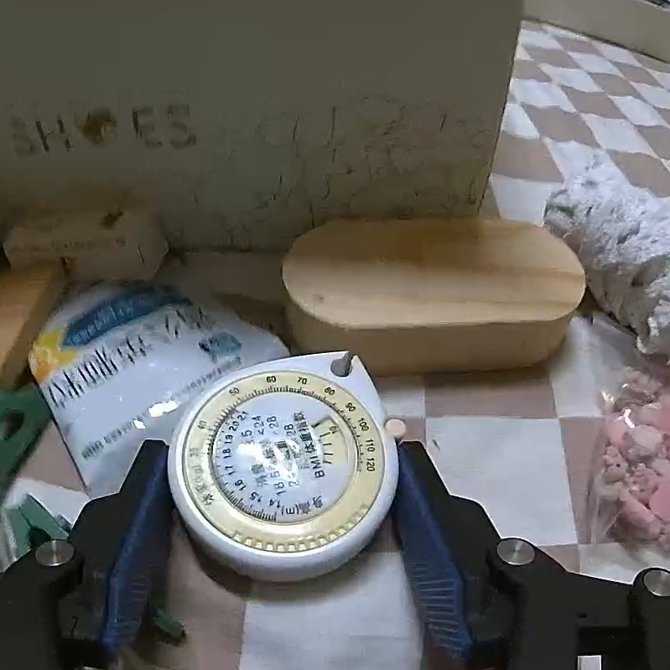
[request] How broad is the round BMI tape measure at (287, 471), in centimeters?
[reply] Approx. 5.0 centimeters.
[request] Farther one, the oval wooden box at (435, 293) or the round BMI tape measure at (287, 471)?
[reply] The oval wooden box.
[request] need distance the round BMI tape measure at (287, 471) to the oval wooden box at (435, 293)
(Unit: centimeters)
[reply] Approx. 6.4 centimeters.
